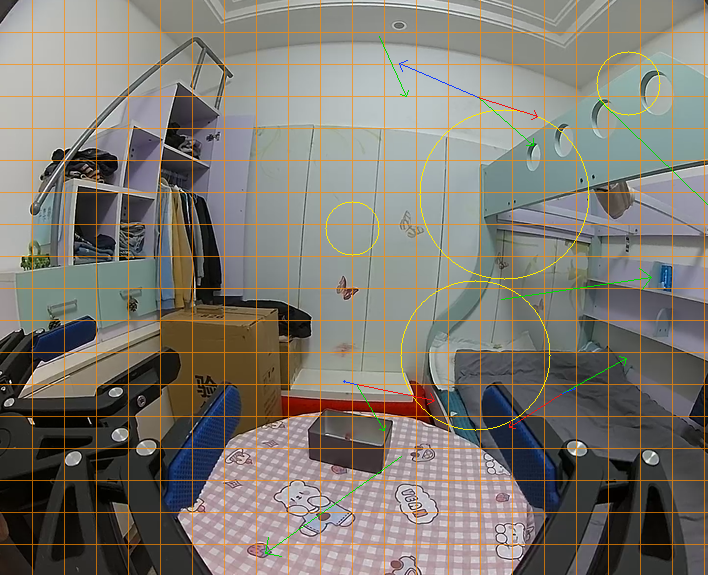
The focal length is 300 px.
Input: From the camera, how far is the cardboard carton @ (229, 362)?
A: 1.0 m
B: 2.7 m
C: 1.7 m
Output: A
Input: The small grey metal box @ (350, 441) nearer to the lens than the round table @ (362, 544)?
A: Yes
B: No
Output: B
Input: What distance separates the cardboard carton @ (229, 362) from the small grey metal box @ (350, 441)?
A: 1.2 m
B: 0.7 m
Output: B
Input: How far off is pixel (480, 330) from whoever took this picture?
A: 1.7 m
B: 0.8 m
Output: A
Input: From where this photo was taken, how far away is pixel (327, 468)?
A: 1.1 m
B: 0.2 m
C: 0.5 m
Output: C
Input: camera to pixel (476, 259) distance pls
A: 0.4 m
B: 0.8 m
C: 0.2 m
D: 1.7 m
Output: D
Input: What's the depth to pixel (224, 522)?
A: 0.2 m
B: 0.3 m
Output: B
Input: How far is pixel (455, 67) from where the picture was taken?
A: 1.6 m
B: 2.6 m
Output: A
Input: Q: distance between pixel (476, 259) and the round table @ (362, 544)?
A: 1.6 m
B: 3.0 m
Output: A
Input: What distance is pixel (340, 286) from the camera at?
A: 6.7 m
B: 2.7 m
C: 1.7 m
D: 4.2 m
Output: C
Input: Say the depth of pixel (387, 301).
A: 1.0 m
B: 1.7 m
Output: B
